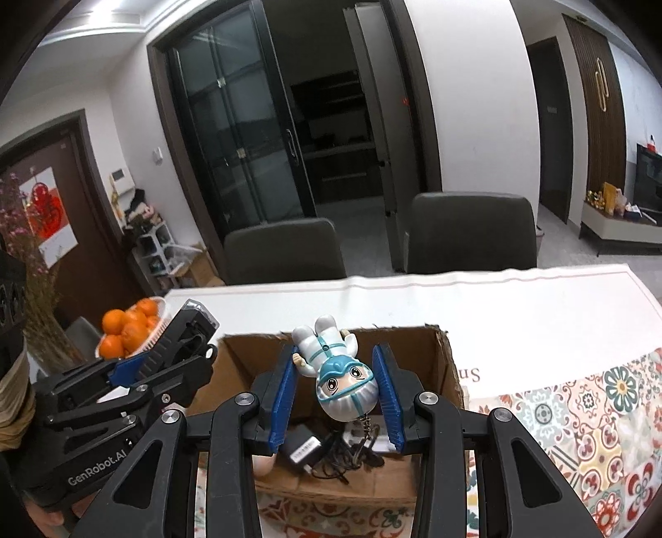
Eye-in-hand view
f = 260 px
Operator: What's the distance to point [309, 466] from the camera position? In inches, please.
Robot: 9.0in
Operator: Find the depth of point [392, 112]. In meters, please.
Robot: 1.129m
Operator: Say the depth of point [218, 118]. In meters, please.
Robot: 1.184m
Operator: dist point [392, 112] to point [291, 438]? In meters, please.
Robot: 1.458m
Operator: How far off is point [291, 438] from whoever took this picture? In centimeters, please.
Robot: 25.5cm
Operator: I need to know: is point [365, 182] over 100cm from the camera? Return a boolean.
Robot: true
